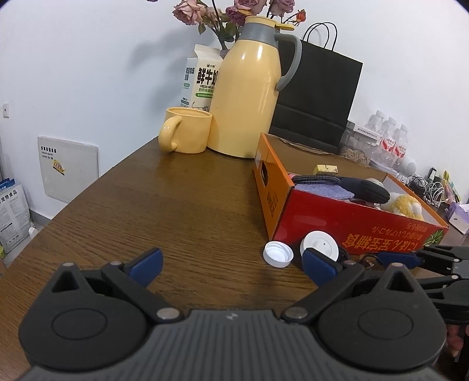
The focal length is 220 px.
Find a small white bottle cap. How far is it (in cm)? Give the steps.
Pixel: (278, 254)
Endpoints: (263, 248), (291, 260)
Size in pixels = sqrt((291 - 263)^2 + (260 - 248)^2) = 30 px
Actual size ≈ 3.0 cm
Depth = focal length * actual size / size in pixels = 220 * 3.0 / 30 = 22.0 cm
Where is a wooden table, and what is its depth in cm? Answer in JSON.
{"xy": [182, 211], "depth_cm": 25.3}
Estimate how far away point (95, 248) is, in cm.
17.1
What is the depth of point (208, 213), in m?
0.261
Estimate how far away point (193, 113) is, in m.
0.455
